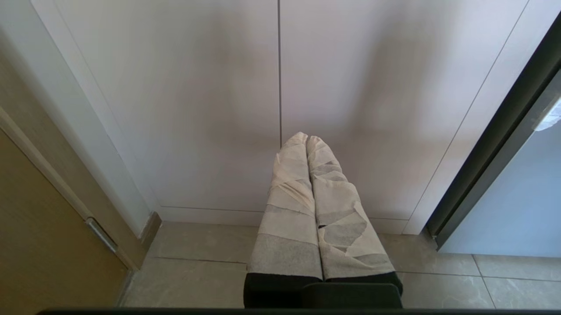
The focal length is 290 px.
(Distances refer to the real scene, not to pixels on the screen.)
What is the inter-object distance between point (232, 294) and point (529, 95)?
97.6 cm

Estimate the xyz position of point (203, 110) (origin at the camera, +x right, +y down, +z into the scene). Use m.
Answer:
(-0.193, -0.124, 0.751)

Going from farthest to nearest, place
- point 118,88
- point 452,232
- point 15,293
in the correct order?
point 452,232 → point 118,88 → point 15,293

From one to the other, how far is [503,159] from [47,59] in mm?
1073

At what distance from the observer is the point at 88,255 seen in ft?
2.503

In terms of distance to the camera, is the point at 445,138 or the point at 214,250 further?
the point at 214,250

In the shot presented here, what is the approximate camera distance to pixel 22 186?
0.575 m

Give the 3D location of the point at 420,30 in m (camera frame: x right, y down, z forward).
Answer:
(0.286, -0.258, 0.580)

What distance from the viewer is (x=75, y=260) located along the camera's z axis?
721 mm

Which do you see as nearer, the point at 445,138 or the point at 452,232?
the point at 445,138

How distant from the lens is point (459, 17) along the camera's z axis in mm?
559

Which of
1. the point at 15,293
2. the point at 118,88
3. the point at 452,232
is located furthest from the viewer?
the point at 452,232

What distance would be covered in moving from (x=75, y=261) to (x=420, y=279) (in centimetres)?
104.4

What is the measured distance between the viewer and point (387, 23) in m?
0.576

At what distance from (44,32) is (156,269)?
76.0cm

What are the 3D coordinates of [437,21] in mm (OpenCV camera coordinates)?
(312, -269, 567)

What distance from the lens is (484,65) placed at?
2.045ft

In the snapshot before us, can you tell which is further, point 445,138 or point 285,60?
point 445,138

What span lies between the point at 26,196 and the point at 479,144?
3.619 ft

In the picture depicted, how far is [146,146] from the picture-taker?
847mm

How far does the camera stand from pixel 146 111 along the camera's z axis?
2.482ft

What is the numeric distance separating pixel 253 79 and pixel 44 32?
1.437 feet

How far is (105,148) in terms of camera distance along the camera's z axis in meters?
0.804
